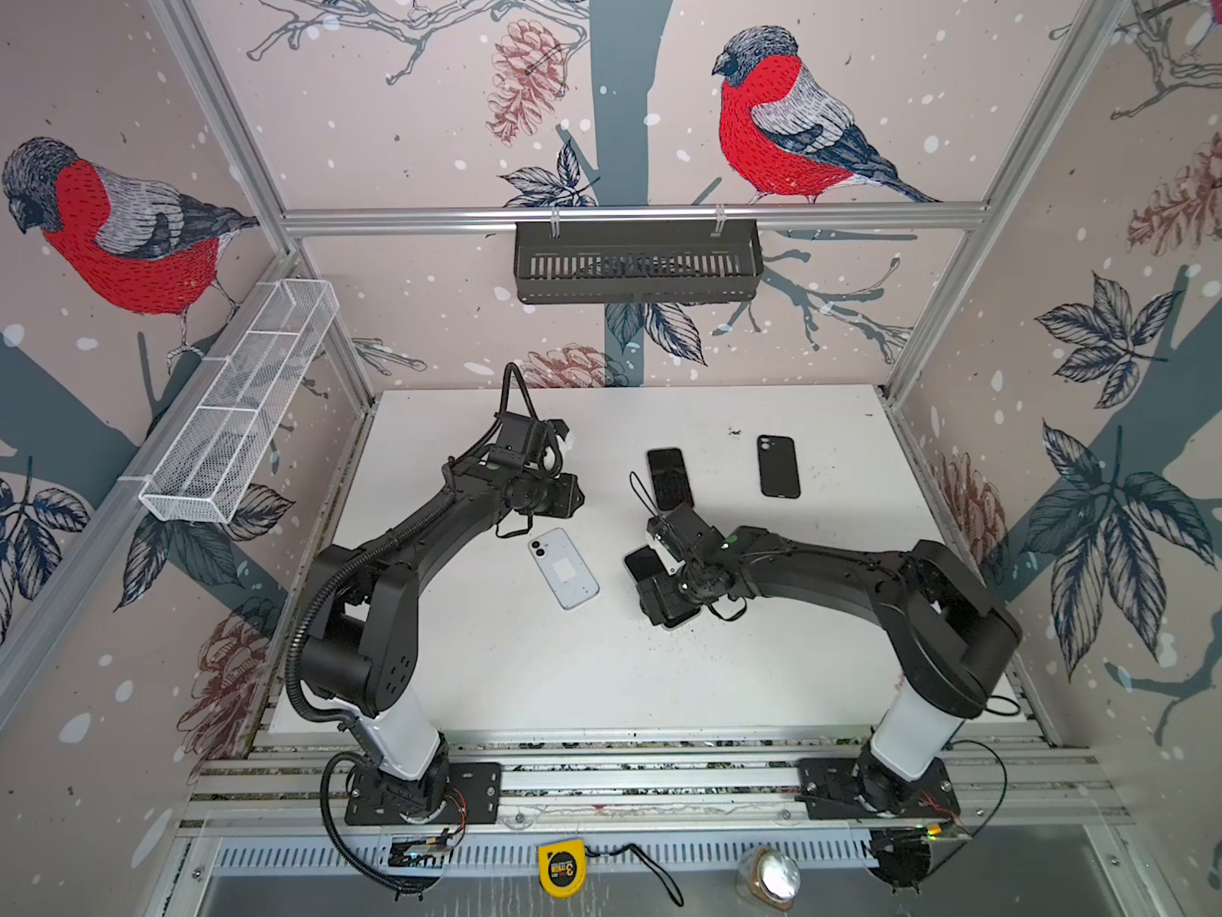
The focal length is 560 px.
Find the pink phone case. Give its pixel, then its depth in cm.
(672, 489), 107.8 cm
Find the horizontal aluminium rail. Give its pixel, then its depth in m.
(643, 215), 0.962 m
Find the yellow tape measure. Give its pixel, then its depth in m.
(557, 860), 0.683 m
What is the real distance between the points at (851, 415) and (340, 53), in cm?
111.5
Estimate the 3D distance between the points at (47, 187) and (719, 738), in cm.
105.4
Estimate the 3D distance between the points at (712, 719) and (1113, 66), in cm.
104.2
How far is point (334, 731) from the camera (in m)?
0.513
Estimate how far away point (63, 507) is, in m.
0.593
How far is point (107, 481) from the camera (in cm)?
64.0
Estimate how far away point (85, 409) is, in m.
0.621
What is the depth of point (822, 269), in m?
1.045
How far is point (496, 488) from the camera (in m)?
0.645
